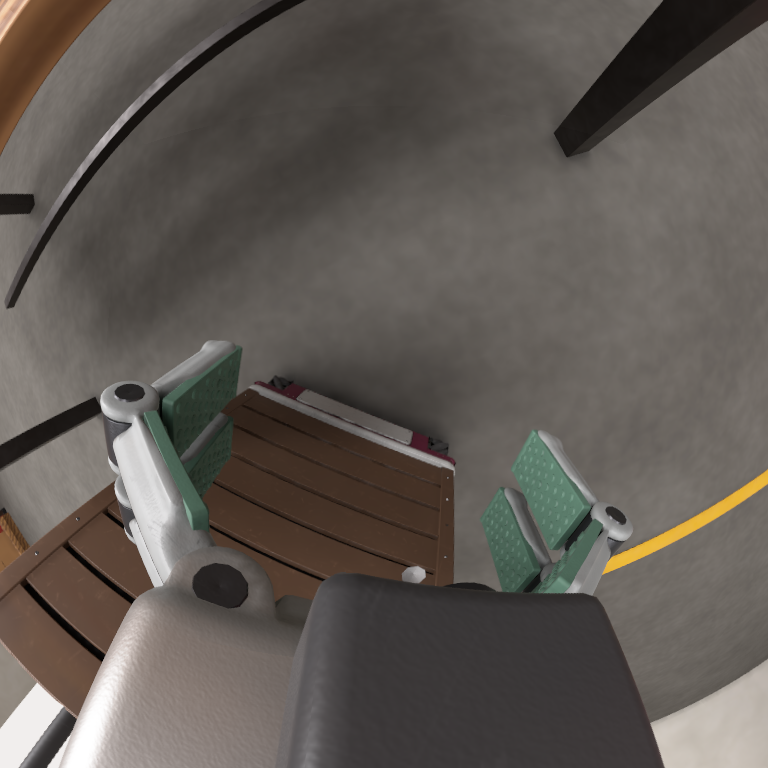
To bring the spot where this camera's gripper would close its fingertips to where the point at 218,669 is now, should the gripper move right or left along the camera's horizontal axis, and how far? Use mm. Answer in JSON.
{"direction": "left", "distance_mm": 16}

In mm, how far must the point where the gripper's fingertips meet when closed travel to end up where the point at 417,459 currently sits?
636

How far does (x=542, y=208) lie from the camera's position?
0.69 metres

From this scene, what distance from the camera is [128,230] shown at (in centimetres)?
87.0

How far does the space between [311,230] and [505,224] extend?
1.511 ft

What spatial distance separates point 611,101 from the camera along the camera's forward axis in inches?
14.27

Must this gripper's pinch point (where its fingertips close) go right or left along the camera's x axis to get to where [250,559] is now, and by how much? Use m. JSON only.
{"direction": "left", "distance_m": 0.017}

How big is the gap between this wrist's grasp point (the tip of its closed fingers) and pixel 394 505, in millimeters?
485

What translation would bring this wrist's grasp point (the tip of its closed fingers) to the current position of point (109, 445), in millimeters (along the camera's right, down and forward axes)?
(-65, -9, -65)

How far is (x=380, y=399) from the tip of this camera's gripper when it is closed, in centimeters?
76.9

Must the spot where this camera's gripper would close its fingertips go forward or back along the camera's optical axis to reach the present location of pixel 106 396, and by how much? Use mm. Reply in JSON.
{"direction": "back", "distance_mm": 67}

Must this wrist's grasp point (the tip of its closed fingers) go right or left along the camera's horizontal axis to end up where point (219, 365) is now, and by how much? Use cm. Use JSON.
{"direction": "left", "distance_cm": 4.8}

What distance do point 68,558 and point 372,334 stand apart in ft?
2.48

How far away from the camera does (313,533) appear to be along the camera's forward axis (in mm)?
463

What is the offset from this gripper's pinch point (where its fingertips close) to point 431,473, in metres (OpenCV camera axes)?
(0.102, 0.162, 0.582)

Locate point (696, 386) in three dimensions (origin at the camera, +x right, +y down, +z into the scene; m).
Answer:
(0.892, 0.007, 0.735)

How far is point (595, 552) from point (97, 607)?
0.42 meters

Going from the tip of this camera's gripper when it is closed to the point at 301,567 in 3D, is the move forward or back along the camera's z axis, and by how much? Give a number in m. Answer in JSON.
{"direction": "forward", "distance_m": 0.271}

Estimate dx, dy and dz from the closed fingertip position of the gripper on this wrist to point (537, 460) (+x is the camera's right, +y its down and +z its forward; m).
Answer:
(0.059, 0.004, -0.014)

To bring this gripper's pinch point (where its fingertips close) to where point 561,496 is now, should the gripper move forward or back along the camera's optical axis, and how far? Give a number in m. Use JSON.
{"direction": "back", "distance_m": 0.034}
